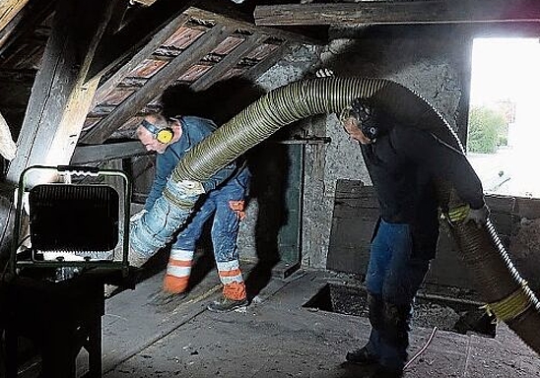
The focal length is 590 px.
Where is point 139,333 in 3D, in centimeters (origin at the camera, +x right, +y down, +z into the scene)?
(-72, 80, 324)

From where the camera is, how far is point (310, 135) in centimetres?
451

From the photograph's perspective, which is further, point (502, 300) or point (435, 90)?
point (435, 90)

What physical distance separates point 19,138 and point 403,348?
76.1 inches

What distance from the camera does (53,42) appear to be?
2089 mm

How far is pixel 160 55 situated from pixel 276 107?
86cm

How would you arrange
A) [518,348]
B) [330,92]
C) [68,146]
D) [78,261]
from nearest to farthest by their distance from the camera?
1. [78,261]
2. [68,146]
3. [330,92]
4. [518,348]

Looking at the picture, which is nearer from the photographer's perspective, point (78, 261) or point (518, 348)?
point (78, 261)

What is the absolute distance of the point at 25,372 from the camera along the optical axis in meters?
2.68

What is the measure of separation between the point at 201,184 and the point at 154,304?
0.93 metres

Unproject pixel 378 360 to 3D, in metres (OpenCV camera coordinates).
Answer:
(0.53, 0.83, 2.87)

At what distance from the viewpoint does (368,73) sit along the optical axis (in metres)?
4.31

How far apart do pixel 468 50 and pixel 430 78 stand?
11.9 inches

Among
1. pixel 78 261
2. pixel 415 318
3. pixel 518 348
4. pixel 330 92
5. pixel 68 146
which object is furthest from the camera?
pixel 415 318

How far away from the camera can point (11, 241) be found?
94.7 inches

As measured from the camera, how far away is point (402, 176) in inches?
103

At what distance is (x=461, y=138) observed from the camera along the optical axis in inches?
162

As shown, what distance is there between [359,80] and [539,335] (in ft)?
4.54

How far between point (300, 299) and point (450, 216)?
153 centimetres

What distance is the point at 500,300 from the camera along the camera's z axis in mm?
2658

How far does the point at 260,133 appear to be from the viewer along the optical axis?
116 inches

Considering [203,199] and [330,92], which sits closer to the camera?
[330,92]

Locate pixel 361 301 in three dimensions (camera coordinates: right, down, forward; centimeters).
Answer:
(64, 79, 418)
